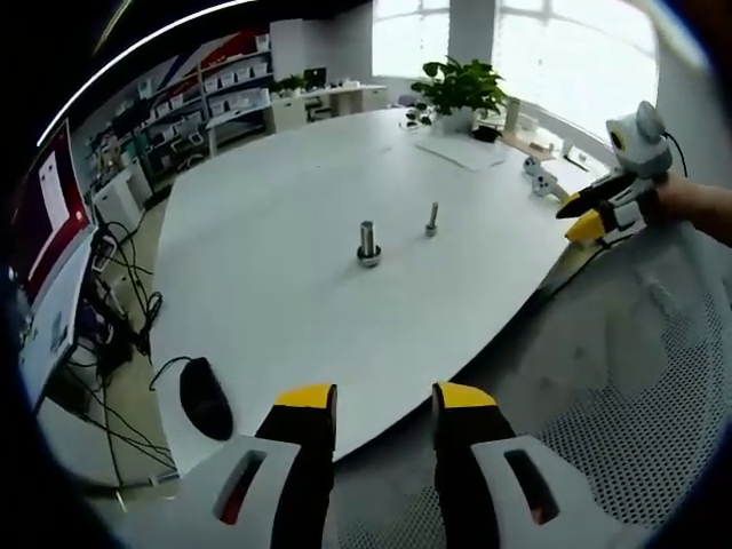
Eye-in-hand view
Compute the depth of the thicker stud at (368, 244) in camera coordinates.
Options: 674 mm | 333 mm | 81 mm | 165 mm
333 mm
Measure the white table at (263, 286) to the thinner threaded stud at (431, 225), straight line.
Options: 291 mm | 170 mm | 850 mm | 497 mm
291 mm
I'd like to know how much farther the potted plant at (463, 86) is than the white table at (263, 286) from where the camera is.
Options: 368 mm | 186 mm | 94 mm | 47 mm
368 mm
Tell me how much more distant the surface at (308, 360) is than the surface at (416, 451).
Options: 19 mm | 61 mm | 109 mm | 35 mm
61 mm
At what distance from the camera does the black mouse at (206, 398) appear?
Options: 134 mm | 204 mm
204 mm
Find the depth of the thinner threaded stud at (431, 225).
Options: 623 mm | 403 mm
403 mm
